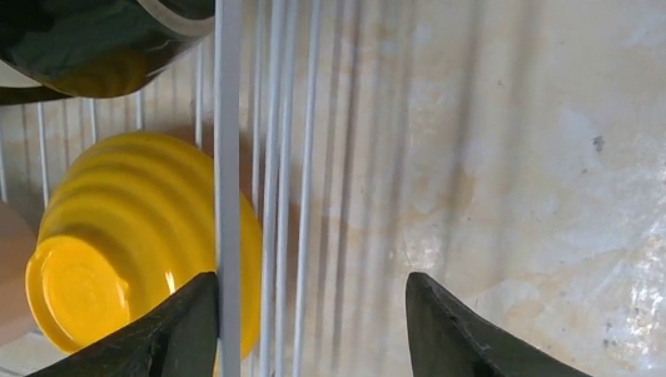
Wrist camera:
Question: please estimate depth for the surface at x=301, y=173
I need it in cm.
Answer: 25.5

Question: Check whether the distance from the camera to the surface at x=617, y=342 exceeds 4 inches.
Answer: Yep.

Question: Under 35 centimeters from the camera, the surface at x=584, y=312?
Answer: Yep.

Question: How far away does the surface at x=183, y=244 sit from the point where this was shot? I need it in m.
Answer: 0.218

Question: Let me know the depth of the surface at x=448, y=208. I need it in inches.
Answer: 9.3

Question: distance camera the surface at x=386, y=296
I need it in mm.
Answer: 253

